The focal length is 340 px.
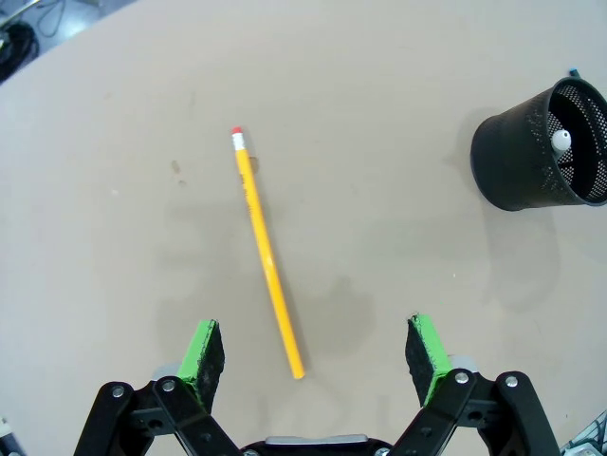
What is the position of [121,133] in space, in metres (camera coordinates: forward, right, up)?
(0.236, -0.140, 0.076)

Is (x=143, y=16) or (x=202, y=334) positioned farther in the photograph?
(x=143, y=16)

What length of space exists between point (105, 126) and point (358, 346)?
0.26 meters

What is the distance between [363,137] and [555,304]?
23.2 centimetres

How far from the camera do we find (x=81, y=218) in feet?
0.77

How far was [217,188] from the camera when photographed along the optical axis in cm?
23.9

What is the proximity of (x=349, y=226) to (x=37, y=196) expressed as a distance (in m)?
0.26

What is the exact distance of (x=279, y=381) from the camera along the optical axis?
242 mm

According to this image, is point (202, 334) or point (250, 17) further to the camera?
point (250, 17)

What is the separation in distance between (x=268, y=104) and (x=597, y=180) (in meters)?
0.24

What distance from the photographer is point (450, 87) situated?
0.25m

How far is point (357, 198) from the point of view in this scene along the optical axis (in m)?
0.24

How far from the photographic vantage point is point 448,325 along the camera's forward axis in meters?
0.25

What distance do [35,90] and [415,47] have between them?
0.34m

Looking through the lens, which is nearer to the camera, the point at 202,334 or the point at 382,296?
the point at 202,334

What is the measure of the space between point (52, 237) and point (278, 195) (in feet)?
0.63

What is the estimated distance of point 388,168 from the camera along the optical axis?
244mm

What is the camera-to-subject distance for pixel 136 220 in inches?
9.33

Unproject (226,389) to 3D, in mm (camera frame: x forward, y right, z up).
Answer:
(240, -58, -121)

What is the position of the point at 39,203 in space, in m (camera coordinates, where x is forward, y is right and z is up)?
(0.233, -0.224, 0.023)

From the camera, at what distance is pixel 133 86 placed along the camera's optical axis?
23.6 centimetres
